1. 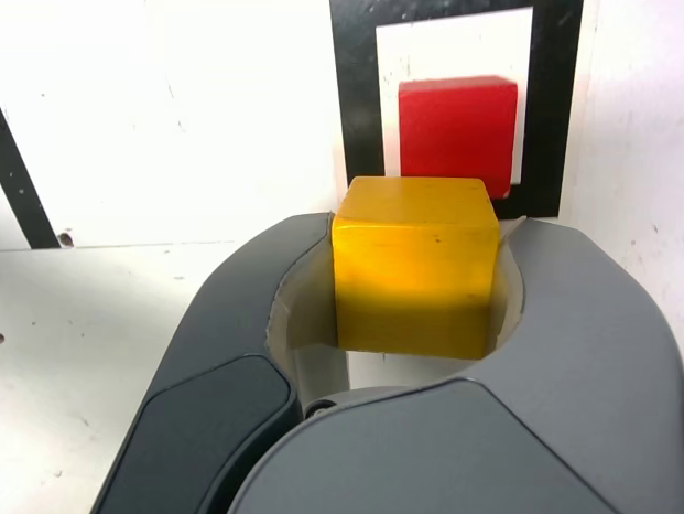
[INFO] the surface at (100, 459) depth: 0.325 metres
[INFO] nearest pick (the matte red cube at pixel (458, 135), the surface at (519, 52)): the matte red cube at pixel (458, 135)
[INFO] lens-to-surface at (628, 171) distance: 0.189 metres
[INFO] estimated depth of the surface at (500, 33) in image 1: 0.172 metres
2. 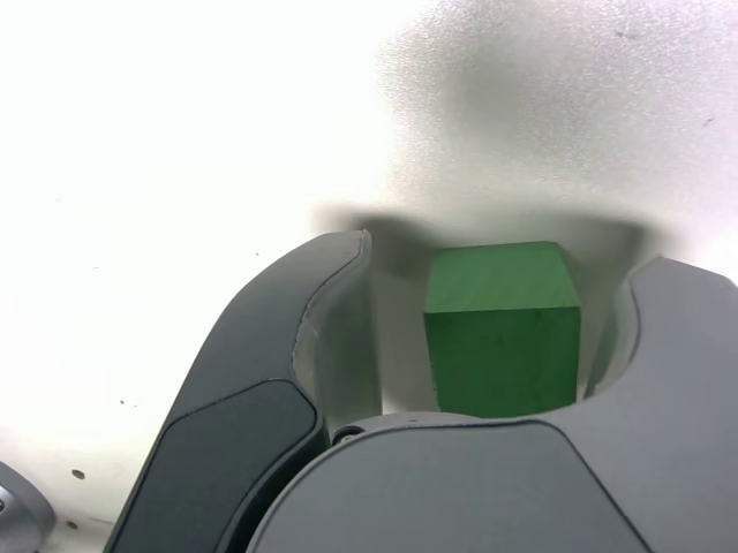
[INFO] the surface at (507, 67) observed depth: 0.122 metres
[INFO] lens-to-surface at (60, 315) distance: 0.206 metres
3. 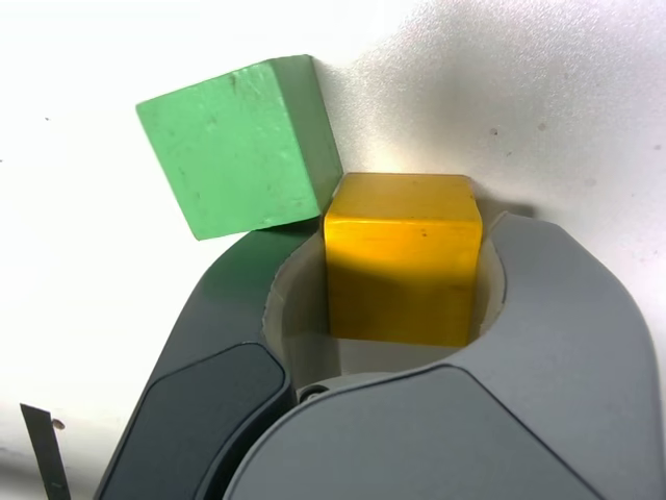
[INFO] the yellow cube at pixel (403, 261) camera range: 0.104 metres
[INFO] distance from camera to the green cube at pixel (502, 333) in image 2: 0.117 metres
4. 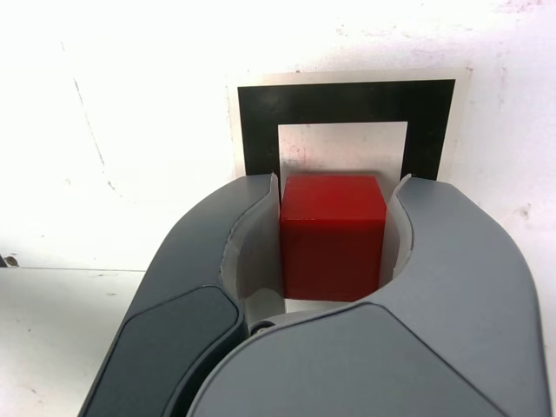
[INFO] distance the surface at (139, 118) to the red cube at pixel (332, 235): 0.114 metres
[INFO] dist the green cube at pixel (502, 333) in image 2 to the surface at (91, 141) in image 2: 0.152 metres
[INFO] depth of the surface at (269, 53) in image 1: 0.185 metres
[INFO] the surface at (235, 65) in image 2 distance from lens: 0.136 metres
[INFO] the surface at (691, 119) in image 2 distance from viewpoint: 0.120 metres
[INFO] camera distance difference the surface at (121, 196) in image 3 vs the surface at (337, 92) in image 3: 0.034 metres
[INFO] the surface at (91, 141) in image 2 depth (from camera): 0.158 metres
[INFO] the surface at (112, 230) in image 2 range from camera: 0.176 metres
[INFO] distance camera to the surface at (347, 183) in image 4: 0.150 metres
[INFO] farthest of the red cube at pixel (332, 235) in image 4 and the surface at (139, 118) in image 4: the surface at (139, 118) in image 4
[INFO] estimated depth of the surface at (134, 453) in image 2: 0.250 metres
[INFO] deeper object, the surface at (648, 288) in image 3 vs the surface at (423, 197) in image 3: the surface at (648, 288) in image 3
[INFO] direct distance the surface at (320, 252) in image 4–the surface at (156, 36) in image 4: 0.118 metres
